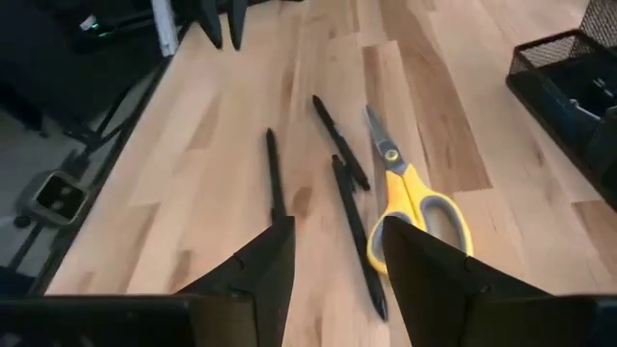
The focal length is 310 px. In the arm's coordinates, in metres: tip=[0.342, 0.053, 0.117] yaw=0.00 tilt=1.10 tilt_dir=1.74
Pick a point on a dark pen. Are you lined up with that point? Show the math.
Dark pen: pixel (373, 283)
Where the gripper would land, going straight down: (388, 324)
Error right in the picture ≈ -0.005 m
Error up in the picture ≈ 0.025 m
Picture right, in the arm's axes = (cos(yaw), sin(yaw)) = (cos(0.00), sin(0.00)) = (1.000, 0.000)
Picture up, in the arm's axes = (-sin(yaw), cos(yaw)) = (0.000, 1.000)
Move = error right · picture right + error up · picture up = -0.005 · (1.000, 0.000) + 0.025 · (0.000, 1.000) = (-0.005, 0.025) m
Target = tip + move = (0.342, 0.053) + (-0.005, 0.025) = (0.337, 0.078) m
Length of the move = √((-0.005)² + 0.025²) = 0.025 m
Lined up (within 0.02 m)? 0.025 ≥ 0.02, so no
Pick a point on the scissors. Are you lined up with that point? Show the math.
Scissors: pixel (418, 205)
Where the gripper would land, going straight down: (388, 324)
Error right in the picture ≈ 0.035 m
Error up in the picture ≈ 0.076 m
Picture right, in the arm's axes = (cos(yaw), sin(yaw)) = (cos(0.00), sin(0.00)) = (1.000, 0.000)
Picture up, in the arm's axes = (-sin(yaw), cos(yaw)) = (0.000, 1.000)
Move = error right · picture right + error up · picture up = 0.035 · (1.000, 0.000) + 0.076 · (0.000, 1.000) = (0.035, 0.076) m
Target = tip + move = (0.342, 0.053) + (0.035, 0.076) = (0.377, 0.129) m
Length of the move = √(0.035² + 0.076²) = 0.084 m
Lined up (within 0.02 m)? 0.084 ≥ 0.02, so no
